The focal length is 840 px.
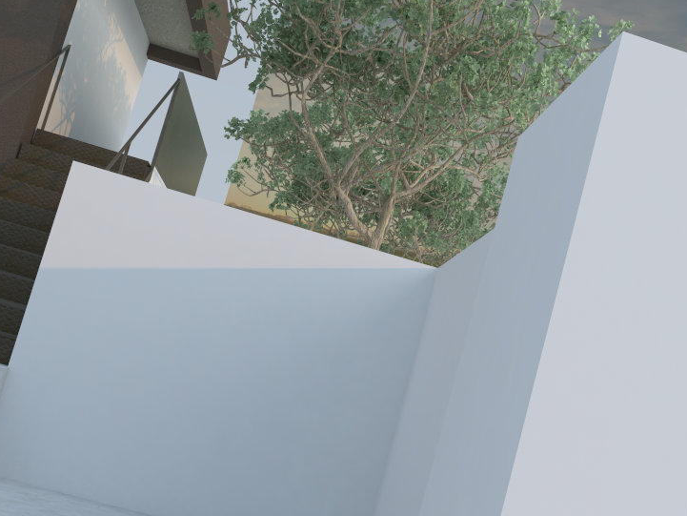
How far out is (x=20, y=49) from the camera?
331 inches

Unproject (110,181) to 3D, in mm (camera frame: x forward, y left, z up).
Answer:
(6134, 1652, 532)

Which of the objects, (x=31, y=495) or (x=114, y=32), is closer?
(x=31, y=495)

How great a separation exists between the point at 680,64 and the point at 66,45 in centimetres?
772

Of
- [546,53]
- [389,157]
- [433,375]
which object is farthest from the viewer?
[389,157]

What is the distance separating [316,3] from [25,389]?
464 cm

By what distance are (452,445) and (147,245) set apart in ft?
12.5

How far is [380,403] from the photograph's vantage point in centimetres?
605

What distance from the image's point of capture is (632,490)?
81.9 inches

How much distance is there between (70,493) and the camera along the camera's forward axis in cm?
579

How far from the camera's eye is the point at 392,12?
309 inches

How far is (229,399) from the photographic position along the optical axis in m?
5.97

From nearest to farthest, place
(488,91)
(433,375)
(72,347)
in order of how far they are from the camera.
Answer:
(433,375)
(72,347)
(488,91)

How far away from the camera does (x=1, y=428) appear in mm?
5824

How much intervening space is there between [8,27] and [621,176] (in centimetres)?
761

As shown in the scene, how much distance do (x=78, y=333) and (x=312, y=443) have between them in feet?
5.92

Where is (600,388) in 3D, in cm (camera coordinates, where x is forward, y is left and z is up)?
(211, -66, -33)

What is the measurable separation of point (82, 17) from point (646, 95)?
7981 mm

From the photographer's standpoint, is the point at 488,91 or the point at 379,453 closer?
the point at 379,453

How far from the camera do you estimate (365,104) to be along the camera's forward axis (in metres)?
9.49

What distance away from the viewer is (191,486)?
586cm

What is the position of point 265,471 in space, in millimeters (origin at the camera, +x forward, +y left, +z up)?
(5920, 557, -1519)

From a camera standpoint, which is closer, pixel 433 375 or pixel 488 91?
pixel 433 375
